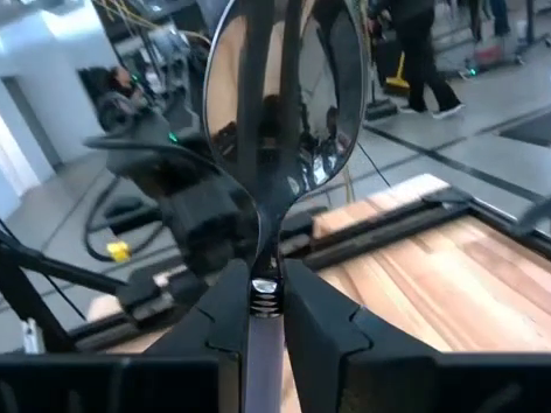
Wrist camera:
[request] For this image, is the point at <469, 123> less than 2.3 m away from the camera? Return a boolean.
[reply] false
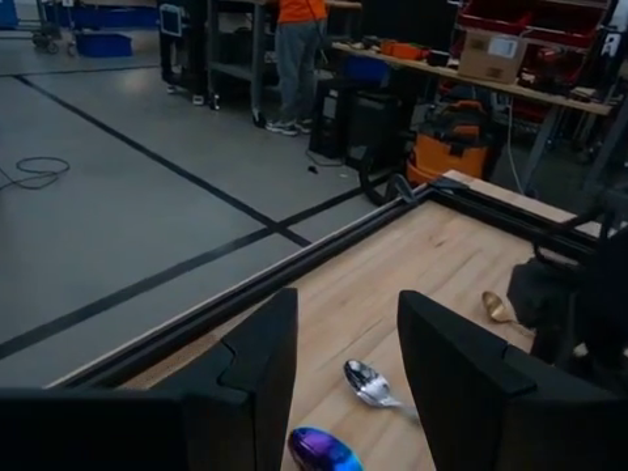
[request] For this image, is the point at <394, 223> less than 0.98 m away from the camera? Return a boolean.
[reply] true
